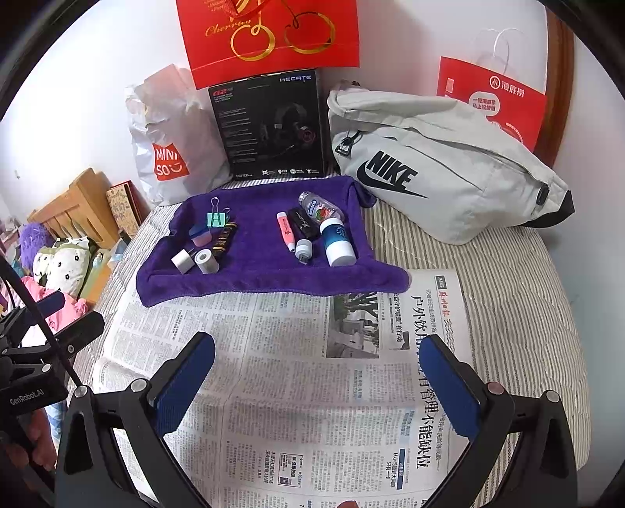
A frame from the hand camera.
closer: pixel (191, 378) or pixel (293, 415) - Pixel (191, 378)
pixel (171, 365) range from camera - 7.5 cm
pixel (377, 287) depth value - 29.9 cm
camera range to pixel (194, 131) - 37.1 cm
